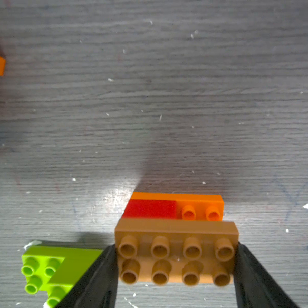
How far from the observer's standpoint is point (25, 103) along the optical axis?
0.389ft

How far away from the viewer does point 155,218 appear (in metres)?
0.094

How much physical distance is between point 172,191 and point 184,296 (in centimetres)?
9.1

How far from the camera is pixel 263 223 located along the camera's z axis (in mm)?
113

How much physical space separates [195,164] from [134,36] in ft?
0.255

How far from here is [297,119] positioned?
0.304ft

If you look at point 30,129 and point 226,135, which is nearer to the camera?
point 226,135

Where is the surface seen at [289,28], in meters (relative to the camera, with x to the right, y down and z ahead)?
(0.073, -0.063, 0.083)

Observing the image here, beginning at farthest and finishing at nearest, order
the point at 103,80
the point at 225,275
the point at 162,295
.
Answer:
the point at 162,295, the point at 103,80, the point at 225,275

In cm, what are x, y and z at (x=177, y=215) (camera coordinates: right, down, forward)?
(1.6, 3.6, 10.9)

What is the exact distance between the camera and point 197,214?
0.106m

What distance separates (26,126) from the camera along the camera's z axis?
0.123 m

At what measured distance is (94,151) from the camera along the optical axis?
0.120 metres

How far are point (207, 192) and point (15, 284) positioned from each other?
0.581 feet

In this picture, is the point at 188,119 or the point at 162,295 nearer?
the point at 188,119

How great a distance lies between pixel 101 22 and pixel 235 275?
147mm

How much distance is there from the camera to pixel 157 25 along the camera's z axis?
95 mm
